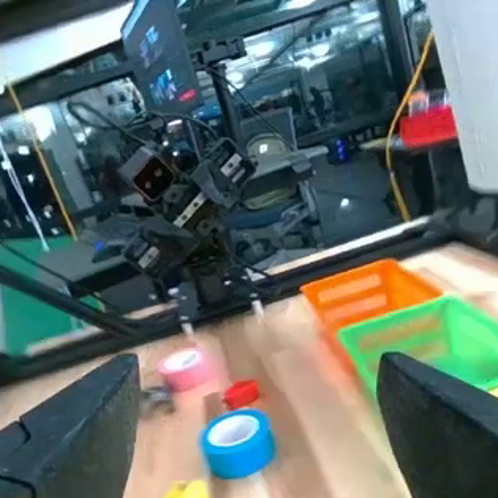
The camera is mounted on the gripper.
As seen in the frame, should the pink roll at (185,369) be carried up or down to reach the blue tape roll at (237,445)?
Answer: Down
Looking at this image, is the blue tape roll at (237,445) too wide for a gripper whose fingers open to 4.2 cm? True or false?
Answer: True
